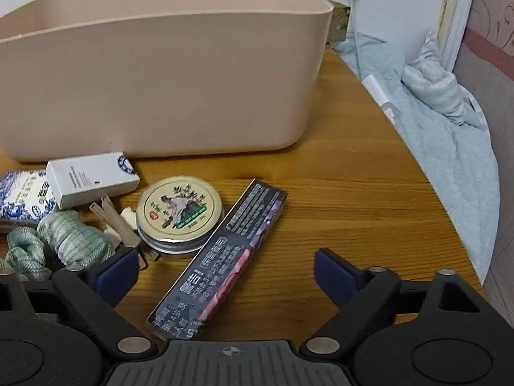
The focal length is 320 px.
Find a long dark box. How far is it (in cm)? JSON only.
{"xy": [221, 263], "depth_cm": 15.9}
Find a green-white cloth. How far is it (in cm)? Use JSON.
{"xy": [71, 241], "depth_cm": 16.4}
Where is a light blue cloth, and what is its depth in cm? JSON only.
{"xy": [439, 117], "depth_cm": 45.1}
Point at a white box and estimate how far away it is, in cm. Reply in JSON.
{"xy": [92, 177], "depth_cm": 19.7}
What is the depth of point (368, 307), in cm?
7.0
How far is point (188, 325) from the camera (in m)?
0.133
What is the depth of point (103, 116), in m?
0.208
